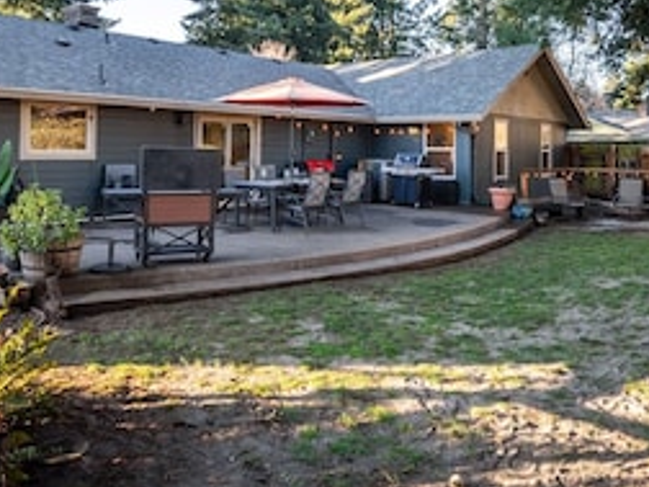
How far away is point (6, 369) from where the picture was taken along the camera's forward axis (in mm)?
3435

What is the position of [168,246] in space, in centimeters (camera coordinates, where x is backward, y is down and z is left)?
(-757, -2, 182)

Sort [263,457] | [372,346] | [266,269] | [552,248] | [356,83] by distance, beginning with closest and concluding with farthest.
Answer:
[263,457]
[372,346]
[266,269]
[552,248]
[356,83]

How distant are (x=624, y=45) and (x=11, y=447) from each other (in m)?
17.4

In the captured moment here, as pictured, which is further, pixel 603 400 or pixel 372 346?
pixel 372 346

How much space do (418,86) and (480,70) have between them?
164 cm

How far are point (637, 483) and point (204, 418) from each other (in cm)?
252

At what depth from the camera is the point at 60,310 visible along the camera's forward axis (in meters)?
6.13

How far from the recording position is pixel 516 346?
6.08m

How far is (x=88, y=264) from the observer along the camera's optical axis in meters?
7.30

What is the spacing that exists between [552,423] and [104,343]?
3.53m

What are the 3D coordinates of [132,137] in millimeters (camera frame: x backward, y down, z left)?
(-11719, -2002, 3560)

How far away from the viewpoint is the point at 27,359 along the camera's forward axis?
3.78 metres

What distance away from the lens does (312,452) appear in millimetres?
4064

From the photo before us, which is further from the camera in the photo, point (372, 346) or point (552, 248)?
point (552, 248)

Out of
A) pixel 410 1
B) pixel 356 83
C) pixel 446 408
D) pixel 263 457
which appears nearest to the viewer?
pixel 263 457

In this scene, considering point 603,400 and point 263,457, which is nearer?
point 263,457

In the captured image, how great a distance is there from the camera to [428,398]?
16.0 feet

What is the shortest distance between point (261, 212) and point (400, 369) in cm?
798

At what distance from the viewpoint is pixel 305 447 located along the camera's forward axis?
4117mm

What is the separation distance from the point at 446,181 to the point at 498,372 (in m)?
10.8

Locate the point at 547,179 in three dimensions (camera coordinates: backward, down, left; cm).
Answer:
(-1498, -157, -497)

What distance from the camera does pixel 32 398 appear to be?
3.75 metres
